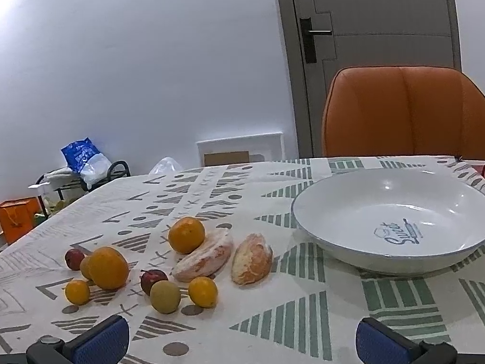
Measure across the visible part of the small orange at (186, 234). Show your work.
True size ≈ 4.1 cm
Edges: (171, 246), (202, 223)
Apparent size = √((202 - 171)² + (246 - 223)²) = 39 px
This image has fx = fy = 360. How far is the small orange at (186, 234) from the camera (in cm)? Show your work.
Depth = focal length × true size / apparent size = 360 × 4.1 / 39 = 37.8 cm
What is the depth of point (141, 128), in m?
1.91
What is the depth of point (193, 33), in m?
1.61
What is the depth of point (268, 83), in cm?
167.0
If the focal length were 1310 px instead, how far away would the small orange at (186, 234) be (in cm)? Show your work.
Depth = focal length × true size / apparent size = 1310 × 4.1 / 39 = 137.7 cm
